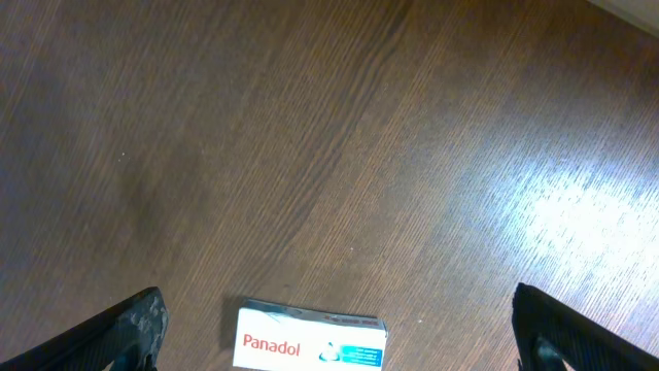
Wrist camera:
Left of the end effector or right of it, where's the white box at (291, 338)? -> left
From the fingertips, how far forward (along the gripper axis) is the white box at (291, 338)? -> 12.0 centimetres
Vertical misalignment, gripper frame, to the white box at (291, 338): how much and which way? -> down: 15.2 centimetres
